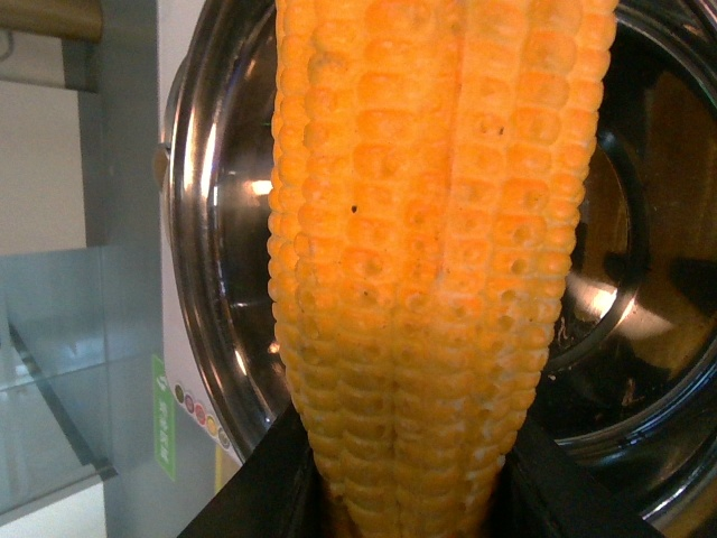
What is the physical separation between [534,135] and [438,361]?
33mm

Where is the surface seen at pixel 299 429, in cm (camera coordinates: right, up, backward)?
(-0.9, -2.4, -7.0)

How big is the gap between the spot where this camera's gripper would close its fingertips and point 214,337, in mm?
130

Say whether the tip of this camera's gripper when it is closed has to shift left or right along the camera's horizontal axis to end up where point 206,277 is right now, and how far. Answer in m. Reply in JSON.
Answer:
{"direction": "left", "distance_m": 0.079}

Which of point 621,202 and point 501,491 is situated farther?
point 621,202

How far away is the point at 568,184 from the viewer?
61 mm

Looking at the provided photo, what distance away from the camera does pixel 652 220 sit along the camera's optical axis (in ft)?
0.544

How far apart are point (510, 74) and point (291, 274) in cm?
4.0

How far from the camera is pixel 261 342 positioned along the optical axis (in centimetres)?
20.7

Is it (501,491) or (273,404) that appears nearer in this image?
(501,491)

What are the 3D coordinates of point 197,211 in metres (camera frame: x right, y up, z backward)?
(-0.072, 0.028, -0.200)

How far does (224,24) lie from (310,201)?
0.474ft

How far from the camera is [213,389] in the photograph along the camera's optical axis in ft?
0.661

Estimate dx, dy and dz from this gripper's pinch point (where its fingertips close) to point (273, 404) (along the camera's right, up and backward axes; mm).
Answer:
(-45, -34, -95)

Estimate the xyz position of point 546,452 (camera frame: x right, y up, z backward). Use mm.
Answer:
(28, -27, -67)

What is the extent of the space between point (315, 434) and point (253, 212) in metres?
0.154

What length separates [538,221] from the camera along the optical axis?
2.38 inches

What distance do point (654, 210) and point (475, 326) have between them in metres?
0.144

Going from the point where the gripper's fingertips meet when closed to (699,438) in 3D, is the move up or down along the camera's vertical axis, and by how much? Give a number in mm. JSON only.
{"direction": "down", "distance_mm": 24}

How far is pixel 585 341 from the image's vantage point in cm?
19.1

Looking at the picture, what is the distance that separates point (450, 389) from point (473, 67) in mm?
42

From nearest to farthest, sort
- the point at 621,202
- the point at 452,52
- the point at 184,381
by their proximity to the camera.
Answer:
the point at 452,52 < the point at 621,202 < the point at 184,381

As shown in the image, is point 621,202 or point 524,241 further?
point 621,202

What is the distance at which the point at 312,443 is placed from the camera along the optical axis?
0.069 metres

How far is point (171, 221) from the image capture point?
202 mm

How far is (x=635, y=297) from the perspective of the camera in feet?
0.579

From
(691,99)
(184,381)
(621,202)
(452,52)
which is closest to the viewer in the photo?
(452,52)
